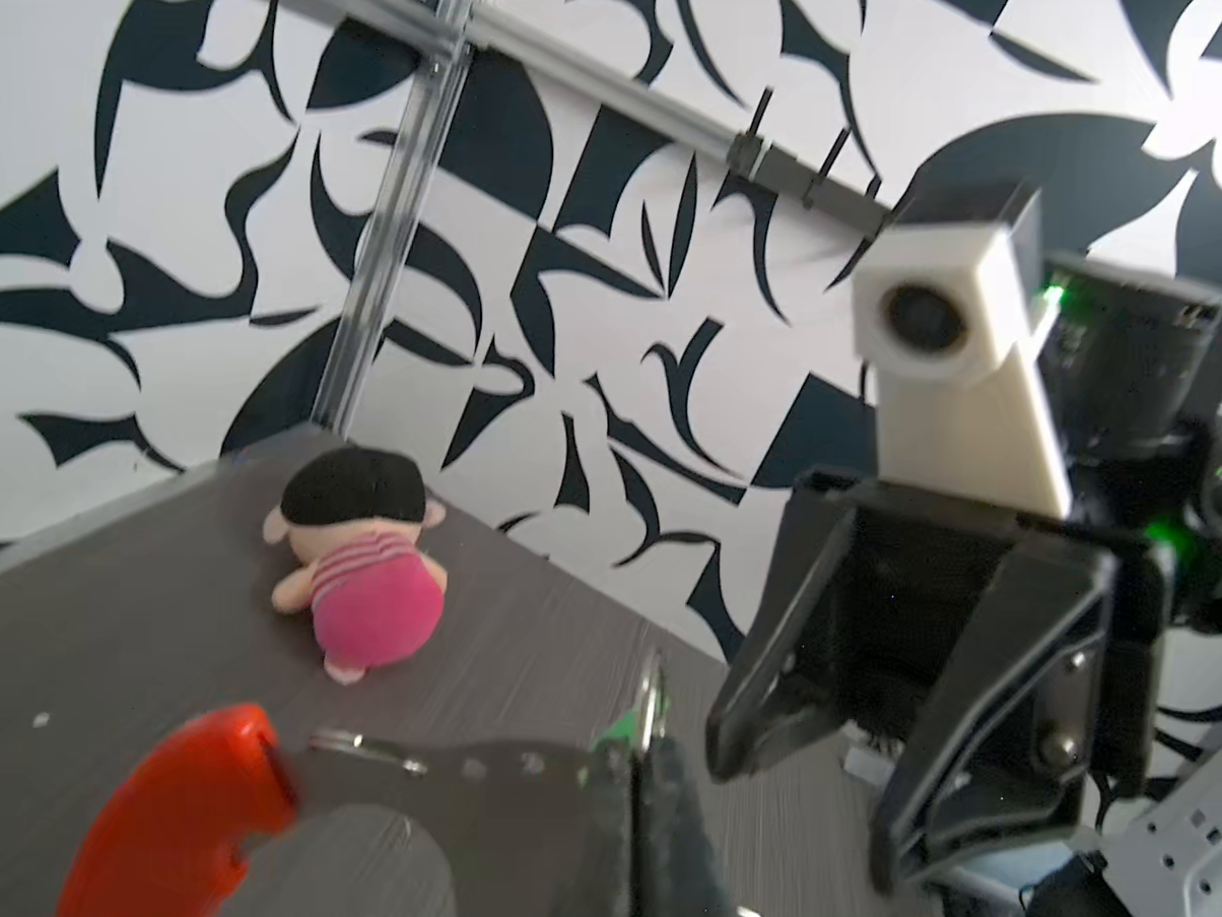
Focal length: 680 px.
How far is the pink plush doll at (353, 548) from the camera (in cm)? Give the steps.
Actual span ≈ 17.3 cm
Edge pixels: (300, 468), (419, 648)
Span in the image = sqrt((419 - 300)^2 + (648 - 468)^2) = 216 px
Distance = focal length * actual span / span in the image = 680 * 17.3 / 216 = 54.5 cm
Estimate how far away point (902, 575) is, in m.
0.193
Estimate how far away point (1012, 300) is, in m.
0.158
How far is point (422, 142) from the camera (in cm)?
72.6
